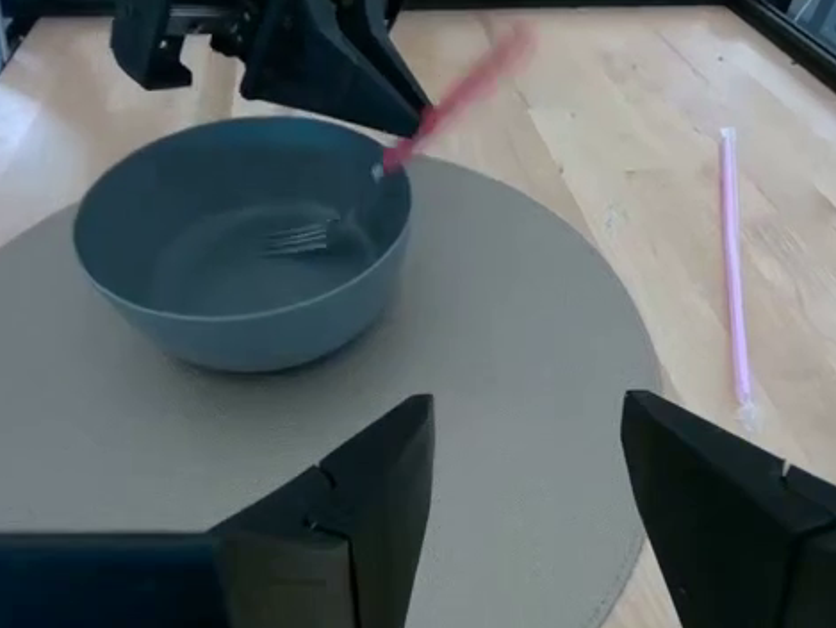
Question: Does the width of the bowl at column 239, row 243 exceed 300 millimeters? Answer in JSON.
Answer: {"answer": false}

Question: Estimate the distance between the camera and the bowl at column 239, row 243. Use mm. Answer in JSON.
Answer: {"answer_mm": 353}

